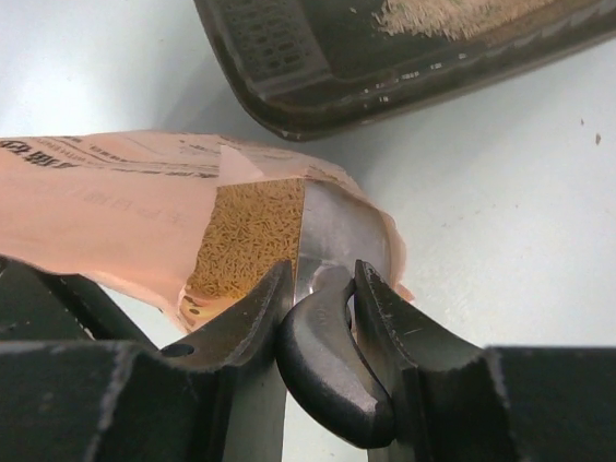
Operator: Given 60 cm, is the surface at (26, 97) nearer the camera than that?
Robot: Yep
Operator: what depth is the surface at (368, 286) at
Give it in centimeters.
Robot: About 11.5 cm from the camera.
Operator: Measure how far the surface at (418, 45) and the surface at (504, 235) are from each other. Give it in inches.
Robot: Around 7.1 in, point to point.
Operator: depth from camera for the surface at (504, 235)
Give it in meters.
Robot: 0.368 m, roughly.
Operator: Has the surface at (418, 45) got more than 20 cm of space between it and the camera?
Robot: Yep
